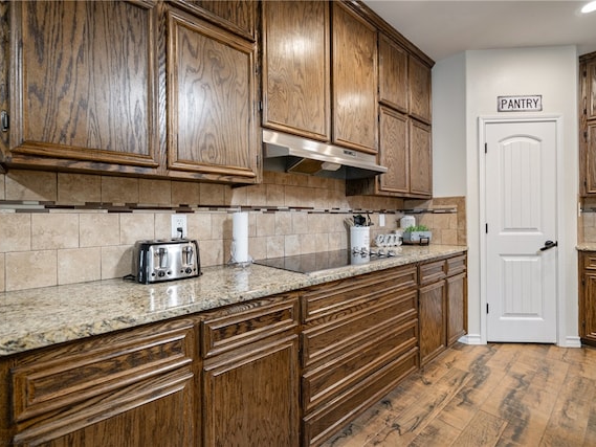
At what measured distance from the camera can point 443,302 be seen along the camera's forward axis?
269 cm

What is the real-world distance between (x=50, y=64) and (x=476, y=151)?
3.13 metres

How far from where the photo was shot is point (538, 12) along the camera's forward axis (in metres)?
2.43

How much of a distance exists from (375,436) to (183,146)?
1.78 meters

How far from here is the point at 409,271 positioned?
225 cm

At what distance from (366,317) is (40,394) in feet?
4.88

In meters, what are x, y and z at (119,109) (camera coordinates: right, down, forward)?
(-0.70, -0.45, 1.29)

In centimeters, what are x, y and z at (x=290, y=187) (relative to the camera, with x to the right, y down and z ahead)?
(-5, -25, 234)

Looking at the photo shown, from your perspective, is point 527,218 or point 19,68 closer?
point 19,68

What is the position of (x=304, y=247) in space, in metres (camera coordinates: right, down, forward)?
(0.05, 0.18, 2.43)

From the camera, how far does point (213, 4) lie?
5.17ft

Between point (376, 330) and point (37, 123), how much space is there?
188cm

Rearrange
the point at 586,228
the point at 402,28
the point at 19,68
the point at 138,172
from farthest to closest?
the point at 586,228 → the point at 402,28 → the point at 138,172 → the point at 19,68

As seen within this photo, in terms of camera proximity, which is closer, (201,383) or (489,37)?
(201,383)

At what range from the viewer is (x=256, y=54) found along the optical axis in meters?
1.75

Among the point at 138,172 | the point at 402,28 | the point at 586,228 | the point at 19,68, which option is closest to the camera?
the point at 19,68

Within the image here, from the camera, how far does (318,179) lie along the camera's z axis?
2.55 m

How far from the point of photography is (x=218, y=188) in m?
1.94

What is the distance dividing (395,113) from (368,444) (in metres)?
2.39

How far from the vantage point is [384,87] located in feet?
8.69

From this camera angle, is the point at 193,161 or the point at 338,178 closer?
the point at 193,161

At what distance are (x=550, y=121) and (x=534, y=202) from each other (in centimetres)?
73

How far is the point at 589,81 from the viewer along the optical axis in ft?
10.0
